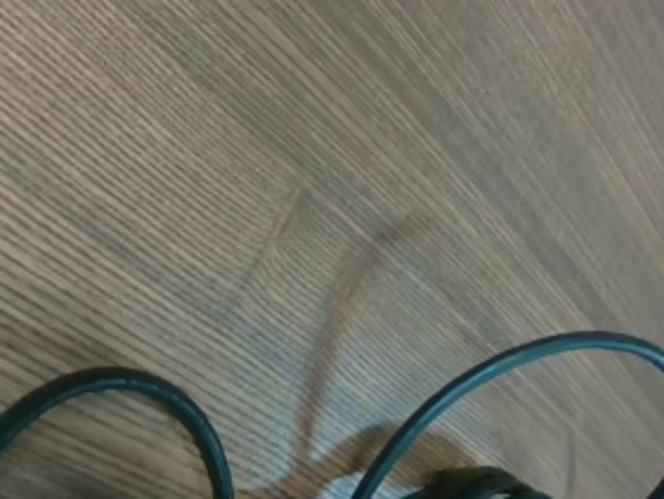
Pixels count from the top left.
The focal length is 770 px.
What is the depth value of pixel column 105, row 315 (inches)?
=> ~7.4 inches.
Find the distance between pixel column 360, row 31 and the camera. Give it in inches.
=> ~9.7 inches.
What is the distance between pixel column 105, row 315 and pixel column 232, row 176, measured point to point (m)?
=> ~0.054 meters.
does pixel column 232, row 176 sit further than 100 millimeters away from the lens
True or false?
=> True.
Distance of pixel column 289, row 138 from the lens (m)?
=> ~0.228 meters.
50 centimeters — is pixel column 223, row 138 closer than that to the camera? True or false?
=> True.
